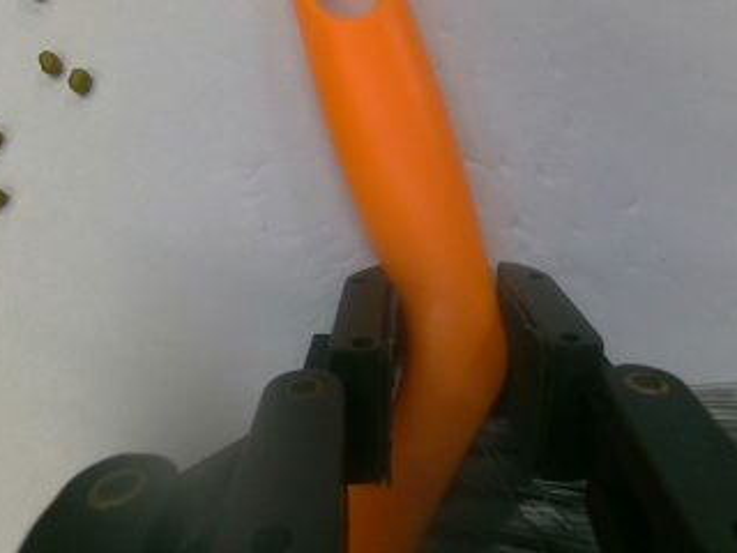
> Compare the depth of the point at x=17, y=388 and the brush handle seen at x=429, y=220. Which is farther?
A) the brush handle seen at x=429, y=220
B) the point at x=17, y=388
B
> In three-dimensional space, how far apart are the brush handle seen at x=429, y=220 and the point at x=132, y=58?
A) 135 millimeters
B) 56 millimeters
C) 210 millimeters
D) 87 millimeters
D
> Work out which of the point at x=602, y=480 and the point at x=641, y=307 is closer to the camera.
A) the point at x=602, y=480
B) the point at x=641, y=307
A
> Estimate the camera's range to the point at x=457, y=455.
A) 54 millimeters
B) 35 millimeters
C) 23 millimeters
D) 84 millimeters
D
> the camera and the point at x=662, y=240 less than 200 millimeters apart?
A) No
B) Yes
B
